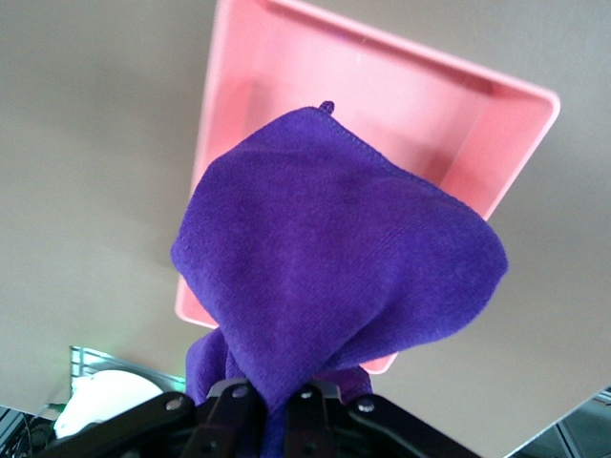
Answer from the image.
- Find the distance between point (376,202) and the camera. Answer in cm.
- approx. 14.1 cm
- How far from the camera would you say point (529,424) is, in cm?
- approx. 60.7 cm
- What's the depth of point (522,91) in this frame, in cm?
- approx. 27.8 cm
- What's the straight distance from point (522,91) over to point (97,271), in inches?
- approx. 21.4 in
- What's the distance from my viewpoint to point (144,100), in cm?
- approx. 38.1 cm
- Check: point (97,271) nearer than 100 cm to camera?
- yep
